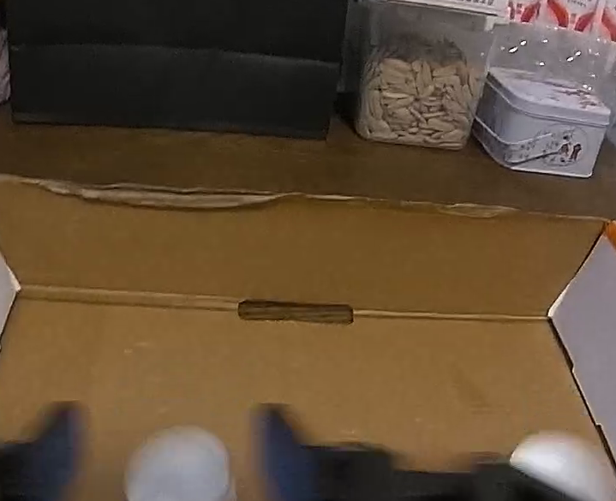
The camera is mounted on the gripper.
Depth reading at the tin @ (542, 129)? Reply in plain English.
Approximately 49.0 cm.
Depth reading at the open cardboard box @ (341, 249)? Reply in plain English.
Approximately 30.2 cm.
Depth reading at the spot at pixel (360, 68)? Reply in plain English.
Approximately 48.8 cm.
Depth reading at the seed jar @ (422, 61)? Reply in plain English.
Approximately 46.5 cm.
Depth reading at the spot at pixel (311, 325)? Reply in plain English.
Approximately 31.5 cm.
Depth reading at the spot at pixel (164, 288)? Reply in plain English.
Approximately 30.5 cm.
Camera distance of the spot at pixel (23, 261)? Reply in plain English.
It's about 28.5 cm away.
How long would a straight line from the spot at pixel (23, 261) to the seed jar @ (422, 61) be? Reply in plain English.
approx 32.5 cm
